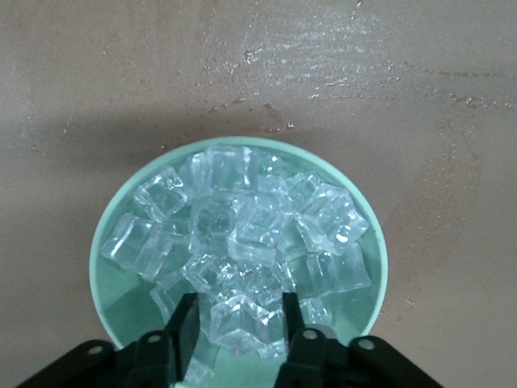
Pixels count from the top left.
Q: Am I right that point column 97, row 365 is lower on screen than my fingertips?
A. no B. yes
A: B
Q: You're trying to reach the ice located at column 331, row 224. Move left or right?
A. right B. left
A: A
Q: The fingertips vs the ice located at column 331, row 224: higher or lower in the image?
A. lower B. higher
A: A
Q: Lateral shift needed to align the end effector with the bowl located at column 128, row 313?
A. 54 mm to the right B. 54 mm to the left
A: B
